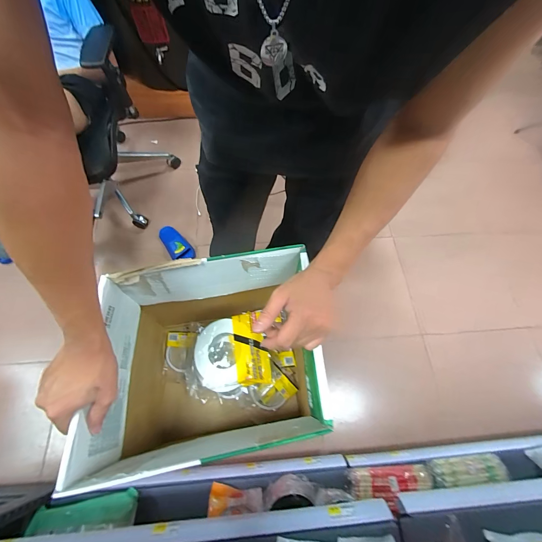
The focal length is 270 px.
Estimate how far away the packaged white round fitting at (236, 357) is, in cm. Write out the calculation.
Edge pixels: (232, 316), (232, 391)
Physical size ≈ 17.5 cm
Size in pixels = 391 − 316 = 75 px
Distance from the camera = focal length × physical size ÷ size in pixels = 270 × 17.5 ÷ 75 = 63.0 cm
